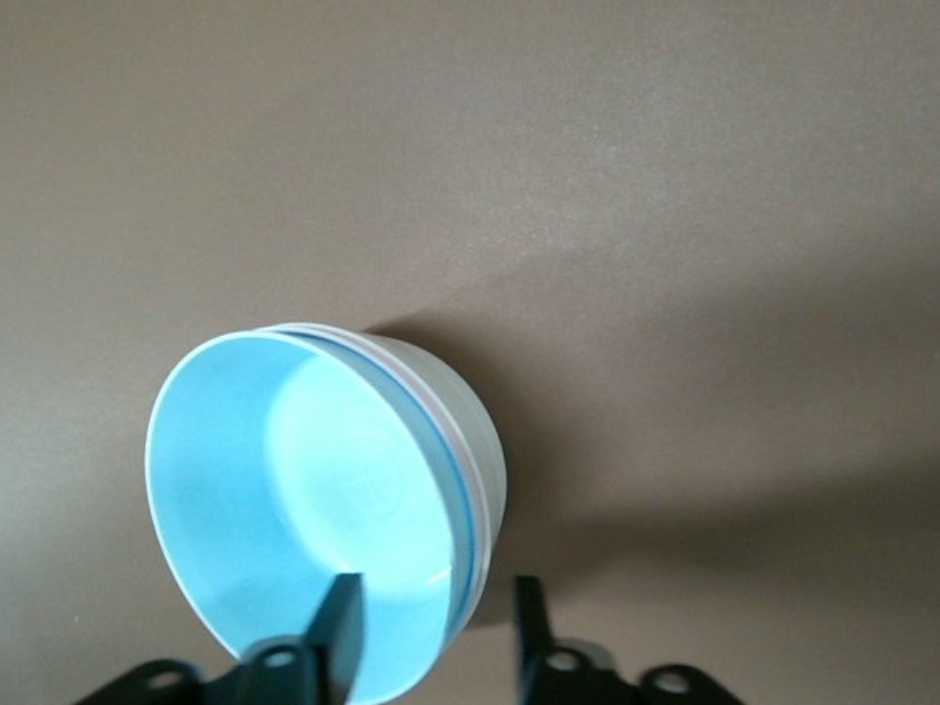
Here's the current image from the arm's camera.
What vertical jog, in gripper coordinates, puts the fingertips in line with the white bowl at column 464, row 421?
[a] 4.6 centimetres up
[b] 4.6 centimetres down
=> [a]
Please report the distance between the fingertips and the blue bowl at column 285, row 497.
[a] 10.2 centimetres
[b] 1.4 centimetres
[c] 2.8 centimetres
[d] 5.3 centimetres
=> [a]
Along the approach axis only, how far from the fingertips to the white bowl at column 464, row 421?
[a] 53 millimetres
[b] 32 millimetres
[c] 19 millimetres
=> [b]
